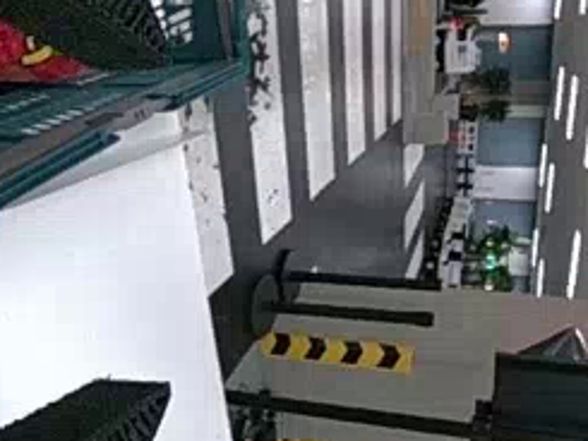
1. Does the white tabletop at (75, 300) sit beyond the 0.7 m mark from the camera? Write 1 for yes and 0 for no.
0
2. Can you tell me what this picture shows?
It is a sideways view of a large indoor space, with a white tabletop and a teal plastic basket close by, and a striped floor, black posts and plants beyond.
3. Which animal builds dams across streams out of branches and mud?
Beavers build dams out of branches and mud.
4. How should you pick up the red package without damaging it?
Grip it gently, without squeezing hard.
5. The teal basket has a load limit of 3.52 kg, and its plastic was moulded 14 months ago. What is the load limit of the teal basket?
The teal basket's load limit is 3.52 kg.
